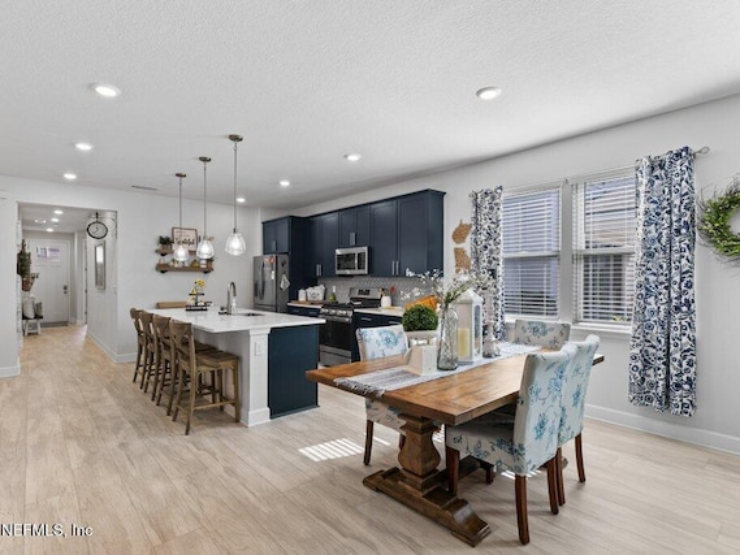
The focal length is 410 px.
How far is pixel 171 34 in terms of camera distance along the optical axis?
222cm

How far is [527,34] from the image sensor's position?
226 cm

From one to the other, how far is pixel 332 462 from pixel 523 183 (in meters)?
3.29

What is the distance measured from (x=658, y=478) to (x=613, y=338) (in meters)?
1.30

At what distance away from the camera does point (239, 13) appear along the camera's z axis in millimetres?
2061

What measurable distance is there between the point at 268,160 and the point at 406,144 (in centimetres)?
159

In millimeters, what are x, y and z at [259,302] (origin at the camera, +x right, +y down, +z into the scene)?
(-1997, 447, 7344)

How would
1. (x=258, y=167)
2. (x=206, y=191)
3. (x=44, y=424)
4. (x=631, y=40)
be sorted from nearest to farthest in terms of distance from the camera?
(x=631, y=40) < (x=44, y=424) < (x=258, y=167) < (x=206, y=191)

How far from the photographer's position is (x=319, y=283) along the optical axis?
7.23 meters

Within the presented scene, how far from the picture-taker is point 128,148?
413cm

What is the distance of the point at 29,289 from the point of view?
9.19 m

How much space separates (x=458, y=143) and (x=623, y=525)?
128 inches

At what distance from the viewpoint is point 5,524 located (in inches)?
83.7

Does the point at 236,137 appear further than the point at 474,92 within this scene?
Yes

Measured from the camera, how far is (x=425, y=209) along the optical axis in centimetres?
502

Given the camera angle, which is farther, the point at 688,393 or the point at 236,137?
the point at 236,137

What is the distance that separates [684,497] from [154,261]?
268 inches

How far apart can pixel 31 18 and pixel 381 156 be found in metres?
3.06

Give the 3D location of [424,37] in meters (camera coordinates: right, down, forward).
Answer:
(0.30, -1.33, 2.28)

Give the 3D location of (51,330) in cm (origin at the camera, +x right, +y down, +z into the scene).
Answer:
(-746, 125, 944)

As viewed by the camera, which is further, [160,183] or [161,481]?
[160,183]

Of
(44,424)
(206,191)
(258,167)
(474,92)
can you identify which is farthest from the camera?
(206,191)

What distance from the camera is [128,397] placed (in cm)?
434
